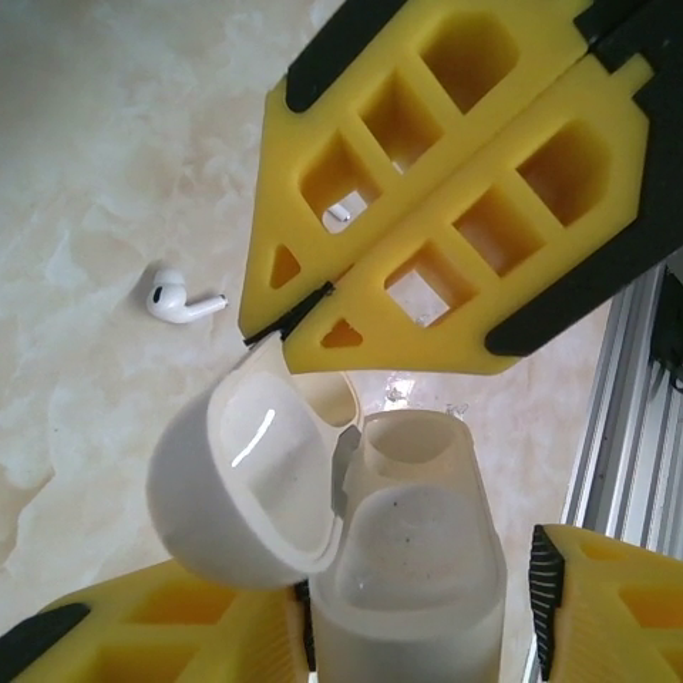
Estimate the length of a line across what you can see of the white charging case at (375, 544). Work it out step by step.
Physical size ≈ 4.1 cm
Opposite edges: (156, 448), (504, 601)
Size in pixels = √((504 − 156)² + (601 − 448)²) = 380 px
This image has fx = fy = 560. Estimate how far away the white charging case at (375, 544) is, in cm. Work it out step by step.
Depth = focal length × physical size ÷ size in pixels = 560 × 4.1 ÷ 380 = 6.0 cm
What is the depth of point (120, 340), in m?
0.228
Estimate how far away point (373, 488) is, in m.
0.078
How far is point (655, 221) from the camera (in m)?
0.069
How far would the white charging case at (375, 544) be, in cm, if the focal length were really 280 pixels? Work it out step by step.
Depth = focal length × physical size ÷ size in pixels = 280 × 4.1 ÷ 380 = 3.0 cm
